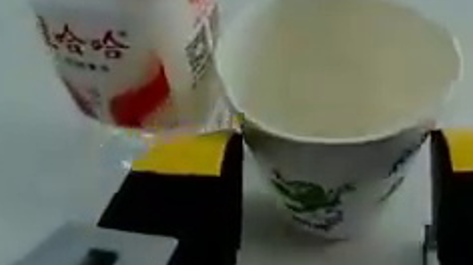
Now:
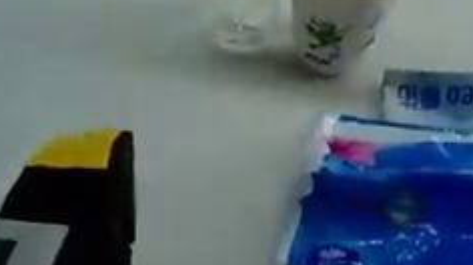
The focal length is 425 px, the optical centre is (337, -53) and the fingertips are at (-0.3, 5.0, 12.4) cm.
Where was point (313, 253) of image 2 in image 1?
out of view
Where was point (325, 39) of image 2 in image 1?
[312, 202]
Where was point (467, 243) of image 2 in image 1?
out of view
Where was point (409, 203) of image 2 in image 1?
out of view
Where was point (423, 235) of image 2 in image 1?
out of view
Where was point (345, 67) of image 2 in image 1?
[359, 226]
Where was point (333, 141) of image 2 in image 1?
out of view
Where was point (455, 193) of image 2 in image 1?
out of view
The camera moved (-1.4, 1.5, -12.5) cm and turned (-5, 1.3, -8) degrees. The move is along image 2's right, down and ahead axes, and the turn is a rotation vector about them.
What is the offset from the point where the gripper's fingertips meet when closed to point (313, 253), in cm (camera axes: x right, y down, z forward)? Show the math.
Same point in image 1: out of view, so can't triangulate
Depth ≈ 14.5 cm
Right of the camera ≈ -1.0 cm
Down from the camera ≈ 12.9 cm
Offset = (right, down, depth) - fingertips = (-1.0, 12.9, 14.5) - (-0.3, 5.0, 12.4) = (-0.7, 7.9, 2.1) cm
Between the fingers? no
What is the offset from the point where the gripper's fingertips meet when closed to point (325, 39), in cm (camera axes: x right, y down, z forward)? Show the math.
Same point in image 1: (312, 202)
Lens distortion: too large to triangulate
Depth ≈ 24.8 cm
Right of the camera = (x - centre x) * depth / focal length = (325 - 337) * 24.8 / 425 = -0.7 cm
Down from the camera = (y - centre y) * depth / focal length = (39 - (-53)) * 24.8 / 425 = 5.4 cm
Offset = (right, down, depth) - fingertips = (-0.7, 5.4, 24.8) - (-0.3, 5.0, 12.4) = (-0.4, 0.4, 12.4) cm
Between the fingers? no
